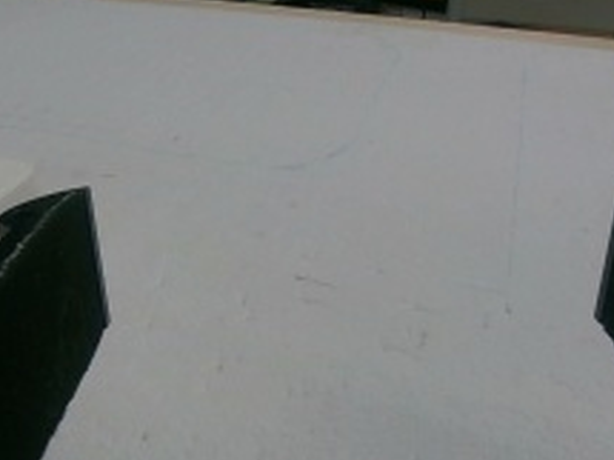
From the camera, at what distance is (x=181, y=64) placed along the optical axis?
0.36 metres

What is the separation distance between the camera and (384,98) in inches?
12.49

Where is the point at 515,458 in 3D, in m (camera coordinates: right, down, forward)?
(0.049, 0.054, 0.145)

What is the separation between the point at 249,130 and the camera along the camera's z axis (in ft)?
0.94

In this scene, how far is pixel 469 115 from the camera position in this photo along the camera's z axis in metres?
0.30

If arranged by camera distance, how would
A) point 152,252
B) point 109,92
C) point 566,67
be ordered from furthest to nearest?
1. point 566,67
2. point 109,92
3. point 152,252

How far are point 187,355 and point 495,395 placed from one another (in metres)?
0.08

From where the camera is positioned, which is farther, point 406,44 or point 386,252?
point 406,44

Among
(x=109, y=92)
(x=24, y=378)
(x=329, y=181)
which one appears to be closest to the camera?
(x=24, y=378)

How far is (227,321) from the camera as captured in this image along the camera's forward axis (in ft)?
0.60

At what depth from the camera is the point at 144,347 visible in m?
0.17

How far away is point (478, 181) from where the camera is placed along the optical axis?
0.25 metres

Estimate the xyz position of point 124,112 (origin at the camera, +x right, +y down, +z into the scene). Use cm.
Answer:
(-8.9, -5.7, 30.2)

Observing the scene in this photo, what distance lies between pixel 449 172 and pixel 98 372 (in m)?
0.16

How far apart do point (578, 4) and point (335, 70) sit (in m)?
1.52

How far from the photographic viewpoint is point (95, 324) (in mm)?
102

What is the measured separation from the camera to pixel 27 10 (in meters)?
0.45

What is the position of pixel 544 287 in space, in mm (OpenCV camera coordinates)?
(75, 18, 197)

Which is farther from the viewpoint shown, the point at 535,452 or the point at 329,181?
the point at 329,181

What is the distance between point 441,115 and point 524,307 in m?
0.14

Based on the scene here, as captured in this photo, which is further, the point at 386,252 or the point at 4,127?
the point at 4,127

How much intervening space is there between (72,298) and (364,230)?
0.460 feet

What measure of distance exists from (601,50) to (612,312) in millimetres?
335
